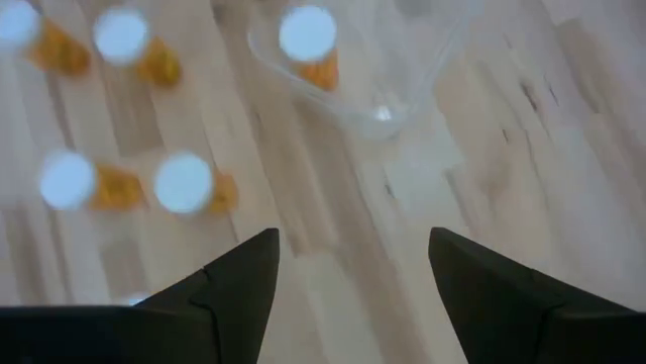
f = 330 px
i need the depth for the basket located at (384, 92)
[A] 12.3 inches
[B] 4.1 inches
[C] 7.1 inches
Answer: A
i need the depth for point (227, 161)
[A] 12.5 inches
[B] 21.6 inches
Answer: A
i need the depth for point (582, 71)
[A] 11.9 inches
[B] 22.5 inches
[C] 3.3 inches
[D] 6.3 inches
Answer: A
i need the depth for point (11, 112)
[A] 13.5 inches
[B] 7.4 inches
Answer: A
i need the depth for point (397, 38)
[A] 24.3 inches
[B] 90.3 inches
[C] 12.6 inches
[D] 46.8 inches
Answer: C
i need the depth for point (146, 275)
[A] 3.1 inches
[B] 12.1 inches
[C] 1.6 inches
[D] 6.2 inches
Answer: B
